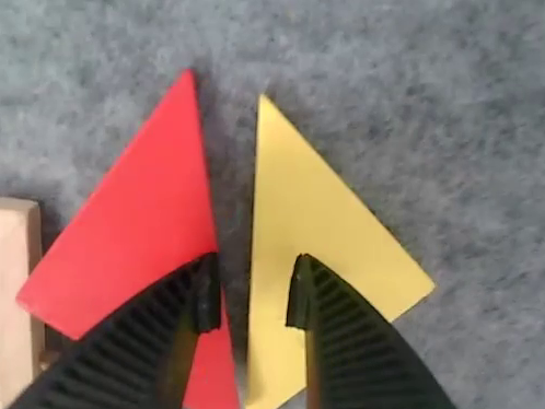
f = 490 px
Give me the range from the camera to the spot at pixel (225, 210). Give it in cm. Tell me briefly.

The estimated depth of the spot at pixel (225, 210) from the camera is 13.0 cm.

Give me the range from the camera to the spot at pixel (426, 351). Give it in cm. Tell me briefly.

The estimated depth of the spot at pixel (426, 351) from the camera is 14.9 cm.

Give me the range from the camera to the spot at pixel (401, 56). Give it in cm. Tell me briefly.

The estimated depth of the spot at pixel (401, 56) from the camera is 12.2 cm.

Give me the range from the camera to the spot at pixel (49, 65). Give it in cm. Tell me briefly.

The estimated depth of the spot at pixel (49, 65) from the camera is 11.5 cm.

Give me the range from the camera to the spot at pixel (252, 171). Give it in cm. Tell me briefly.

The estimated depth of the spot at pixel (252, 171) from the camera is 12.7 cm.

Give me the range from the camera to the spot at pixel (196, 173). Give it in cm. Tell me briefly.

The estimated depth of the spot at pixel (196, 173) from the camera is 11.9 cm.

